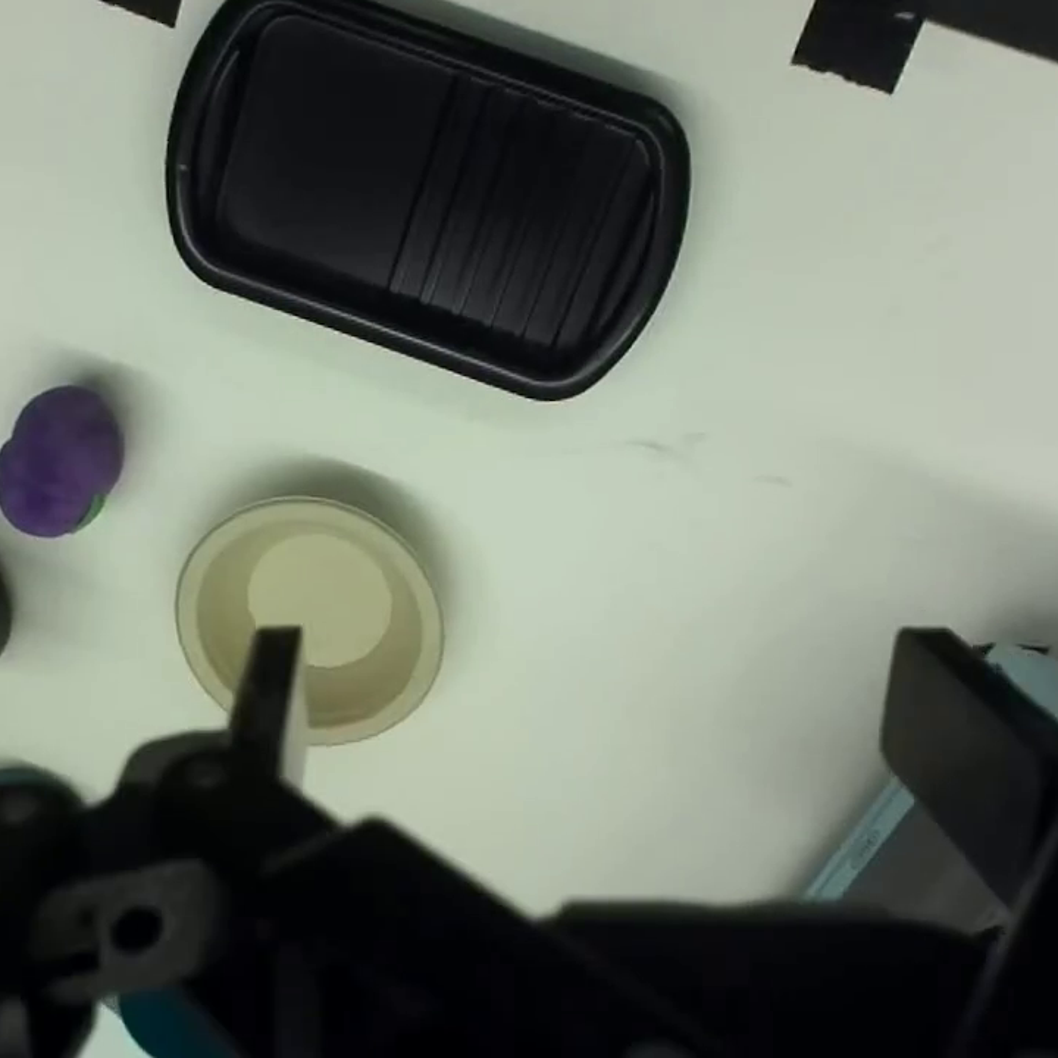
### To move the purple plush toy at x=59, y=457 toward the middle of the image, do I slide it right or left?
right

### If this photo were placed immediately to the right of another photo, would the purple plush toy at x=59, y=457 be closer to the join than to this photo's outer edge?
yes

